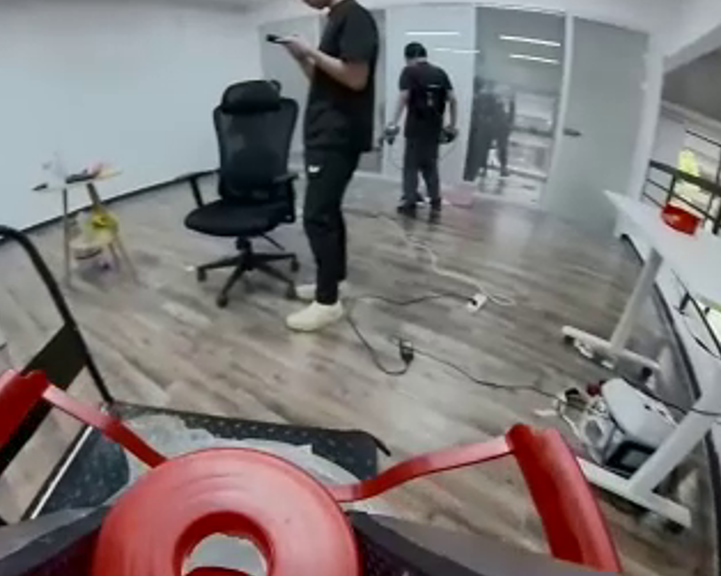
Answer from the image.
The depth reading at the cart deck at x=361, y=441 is 92 cm.
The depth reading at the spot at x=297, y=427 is 92 cm.
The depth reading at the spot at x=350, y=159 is 148 cm.
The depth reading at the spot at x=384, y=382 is 140 cm.
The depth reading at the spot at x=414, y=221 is 337 cm.
